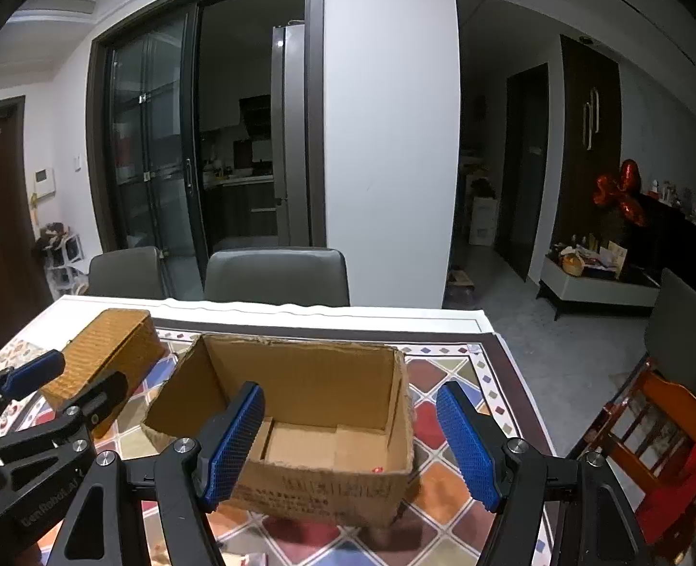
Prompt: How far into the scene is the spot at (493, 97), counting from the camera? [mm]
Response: 2790mm

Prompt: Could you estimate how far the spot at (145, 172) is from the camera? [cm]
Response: 138.5cm

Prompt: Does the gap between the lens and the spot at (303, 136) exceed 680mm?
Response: yes

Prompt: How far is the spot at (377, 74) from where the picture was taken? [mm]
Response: 1040mm

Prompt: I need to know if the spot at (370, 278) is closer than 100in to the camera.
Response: yes

